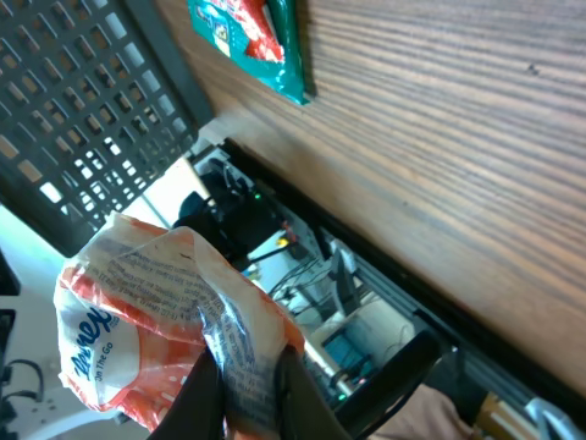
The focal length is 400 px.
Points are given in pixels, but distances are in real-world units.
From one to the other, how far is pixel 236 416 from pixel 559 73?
149 millimetres

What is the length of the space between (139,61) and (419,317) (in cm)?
41.6

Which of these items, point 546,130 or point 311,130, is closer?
point 546,130

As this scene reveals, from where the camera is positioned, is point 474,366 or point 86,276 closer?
point 86,276

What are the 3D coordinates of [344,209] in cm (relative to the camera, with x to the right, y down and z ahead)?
(4.9, -1.0, 39.2)

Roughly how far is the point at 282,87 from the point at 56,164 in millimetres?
315

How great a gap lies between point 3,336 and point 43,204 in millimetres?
158

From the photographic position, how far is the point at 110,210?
1.654 feet

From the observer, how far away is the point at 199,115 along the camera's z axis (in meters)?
0.546

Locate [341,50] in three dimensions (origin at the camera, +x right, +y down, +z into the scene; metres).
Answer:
(0.027, -0.097, 0.230)

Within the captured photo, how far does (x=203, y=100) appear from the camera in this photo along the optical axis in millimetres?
540

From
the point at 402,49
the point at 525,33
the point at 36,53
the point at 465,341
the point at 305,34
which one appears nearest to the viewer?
the point at 525,33

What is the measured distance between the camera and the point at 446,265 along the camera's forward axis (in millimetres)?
299

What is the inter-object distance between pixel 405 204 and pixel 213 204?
1.011ft

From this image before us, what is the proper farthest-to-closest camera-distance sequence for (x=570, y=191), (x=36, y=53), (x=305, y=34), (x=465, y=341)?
(x=36, y=53) → (x=465, y=341) → (x=305, y=34) → (x=570, y=191)

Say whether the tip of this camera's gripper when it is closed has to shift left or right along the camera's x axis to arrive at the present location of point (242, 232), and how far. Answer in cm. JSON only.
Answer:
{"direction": "left", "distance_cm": 5.0}

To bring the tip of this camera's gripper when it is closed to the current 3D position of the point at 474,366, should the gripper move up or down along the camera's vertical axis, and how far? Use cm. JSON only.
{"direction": "down", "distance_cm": 8.2}

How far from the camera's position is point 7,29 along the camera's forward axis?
0.364 meters

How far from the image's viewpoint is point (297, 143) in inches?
14.89

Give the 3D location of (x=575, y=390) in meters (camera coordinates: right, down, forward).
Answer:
(0.178, 0.108, 0.269)

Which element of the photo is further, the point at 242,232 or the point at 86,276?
the point at 242,232

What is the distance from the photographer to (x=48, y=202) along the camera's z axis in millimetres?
447

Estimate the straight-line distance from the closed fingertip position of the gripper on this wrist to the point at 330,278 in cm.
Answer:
37.1

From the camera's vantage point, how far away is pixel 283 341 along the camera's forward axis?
83 millimetres

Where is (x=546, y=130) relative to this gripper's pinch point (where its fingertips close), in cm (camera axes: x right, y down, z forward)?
(10.6, -6.9, 6.7)

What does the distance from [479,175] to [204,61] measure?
343 millimetres

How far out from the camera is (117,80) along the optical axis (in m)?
0.452
